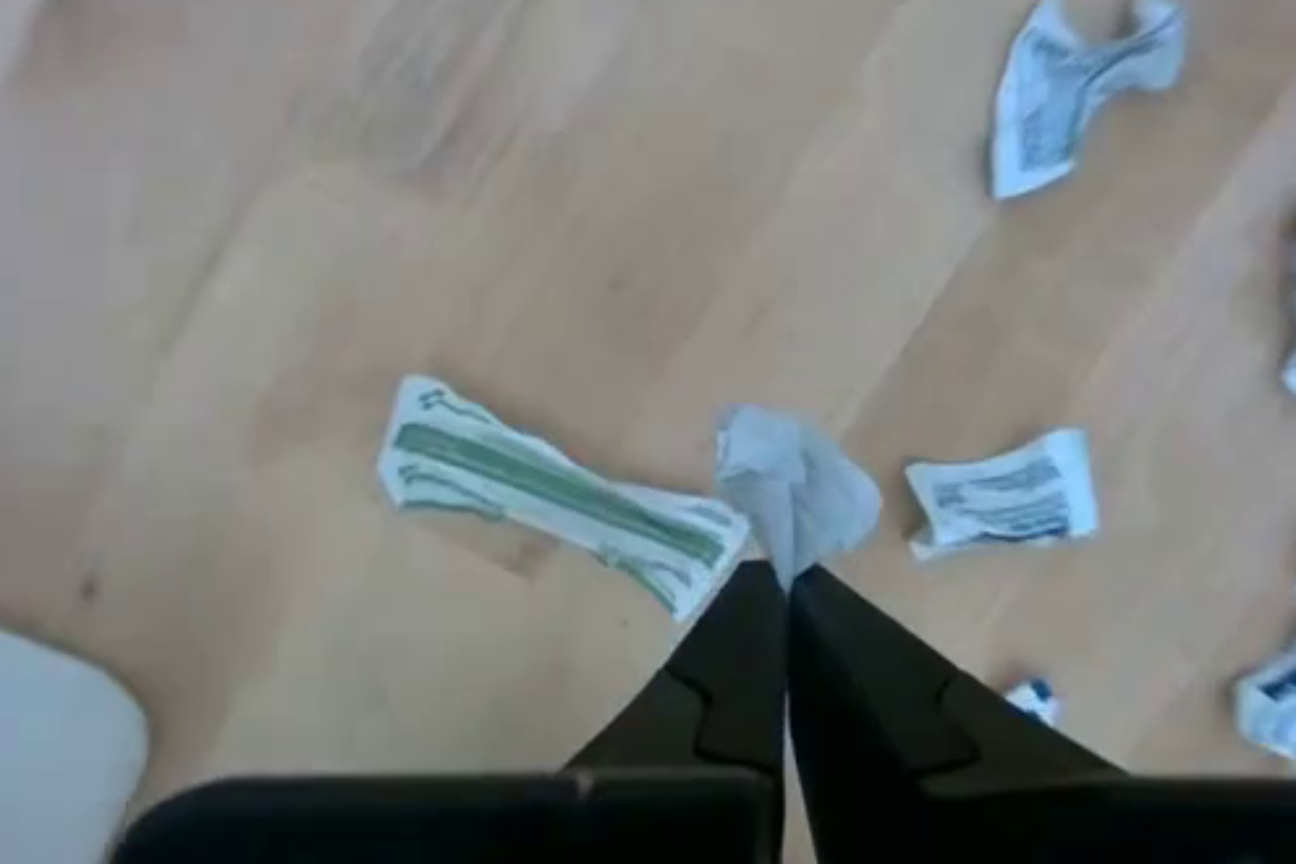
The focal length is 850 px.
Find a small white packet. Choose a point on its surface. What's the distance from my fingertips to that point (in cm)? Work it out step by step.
Where the fingertips would meet: at (776, 592), depth ≈ 11.0 cm
Small white packet: at (1014, 498), depth ≈ 21.3 cm
Ahead = object depth − fingertip depth = 21.3 − 11.0 = 10.3 cm
Right of the fingertips ≈ 7.0 cm
Down from the fingertips ≈ -0.5 cm
Straight-line distance = √(ahead² + right² + down²) = √(10.3² + 7.0² + (-0.5)²) = 12.5 cm
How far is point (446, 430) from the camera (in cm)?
19.7
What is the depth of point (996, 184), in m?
0.196
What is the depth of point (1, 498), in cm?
18.7
